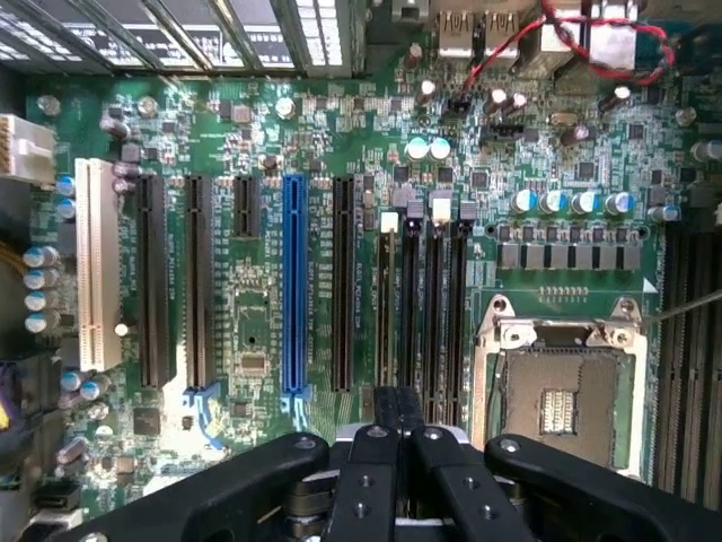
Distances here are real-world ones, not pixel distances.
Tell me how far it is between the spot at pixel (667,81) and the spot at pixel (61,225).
Around 26.8 cm

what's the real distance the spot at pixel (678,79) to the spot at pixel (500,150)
Around 8.3 cm

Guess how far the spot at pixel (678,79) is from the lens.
Around 19.0 cm

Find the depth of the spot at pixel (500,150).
Around 19.1 cm

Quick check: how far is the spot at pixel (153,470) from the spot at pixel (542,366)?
Around 18.0 cm

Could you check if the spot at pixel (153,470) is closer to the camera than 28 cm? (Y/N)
Y

